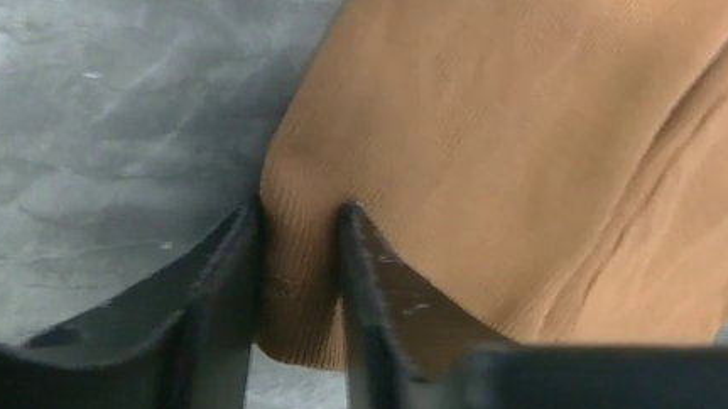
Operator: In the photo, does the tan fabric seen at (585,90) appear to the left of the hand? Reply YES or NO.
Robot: NO
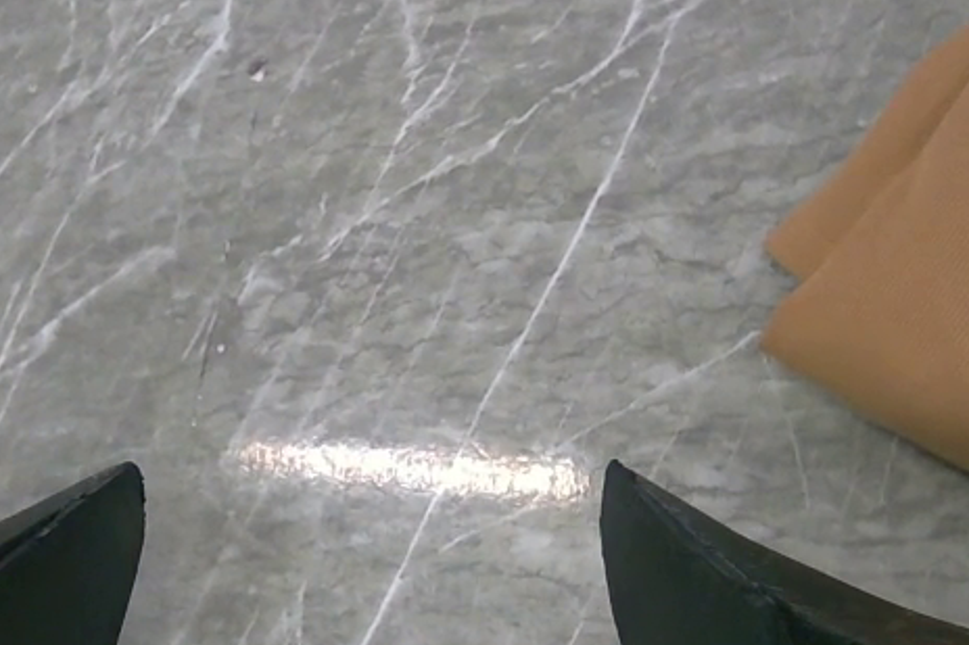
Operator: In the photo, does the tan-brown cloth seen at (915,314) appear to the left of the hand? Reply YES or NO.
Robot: NO
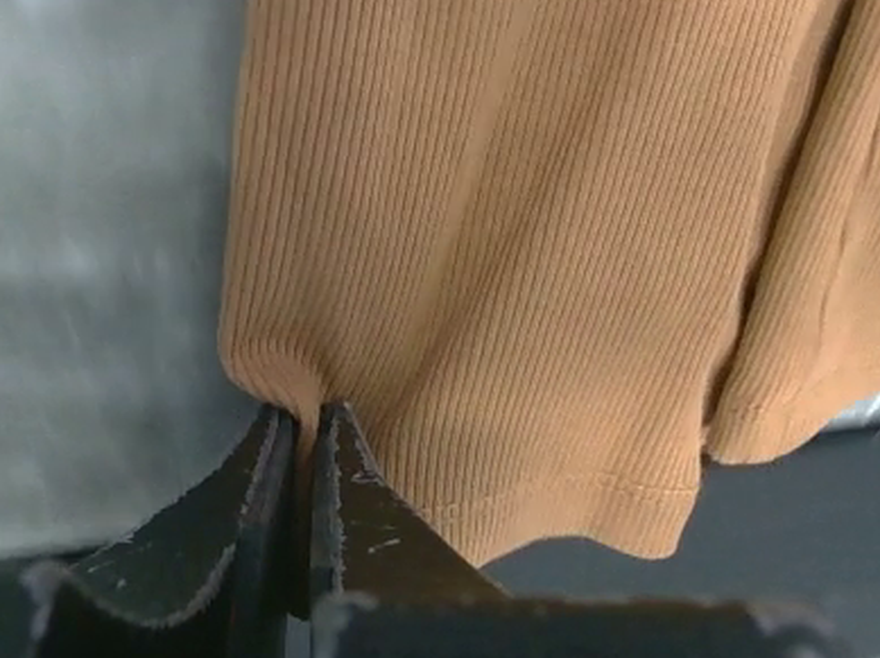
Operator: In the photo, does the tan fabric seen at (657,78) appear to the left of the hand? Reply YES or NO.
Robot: NO
